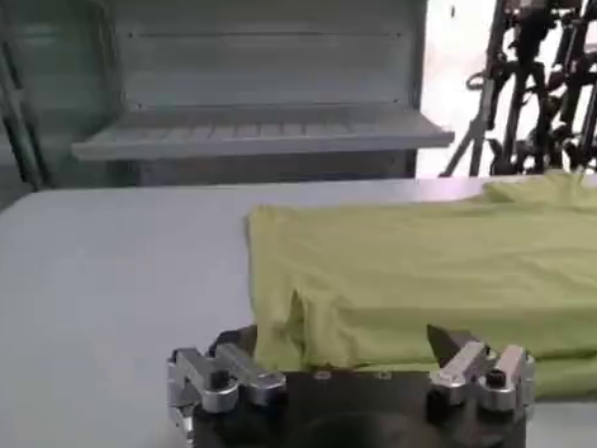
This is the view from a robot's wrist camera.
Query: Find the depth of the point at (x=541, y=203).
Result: 46.7 centimeters
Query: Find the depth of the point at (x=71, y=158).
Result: 98.6 centimeters
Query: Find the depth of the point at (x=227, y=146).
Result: 99.0 centimeters
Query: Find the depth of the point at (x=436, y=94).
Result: 134.9 centimeters
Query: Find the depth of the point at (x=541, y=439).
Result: 20.5 centimeters
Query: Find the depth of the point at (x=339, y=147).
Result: 100.5 centimeters
